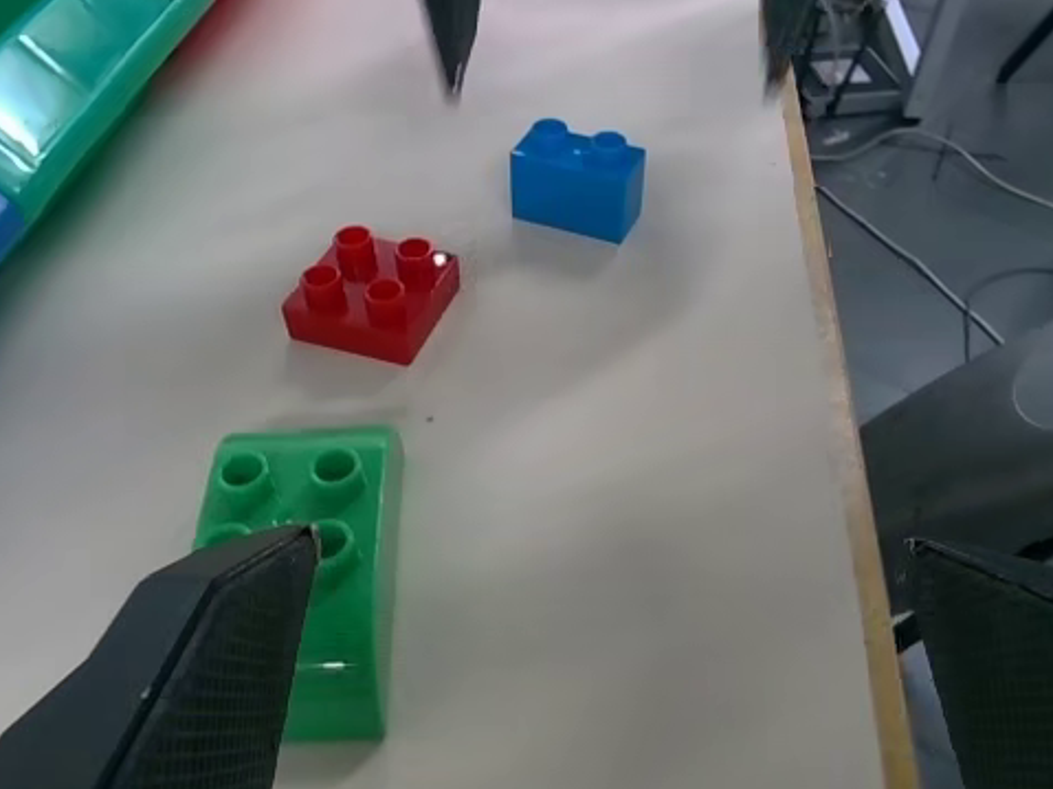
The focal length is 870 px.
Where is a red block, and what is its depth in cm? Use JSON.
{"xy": [374, 295], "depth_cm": 20.1}
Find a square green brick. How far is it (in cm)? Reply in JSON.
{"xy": [330, 480], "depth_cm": 15.8}
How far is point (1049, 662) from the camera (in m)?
0.074
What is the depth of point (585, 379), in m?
0.210
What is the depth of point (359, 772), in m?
0.152
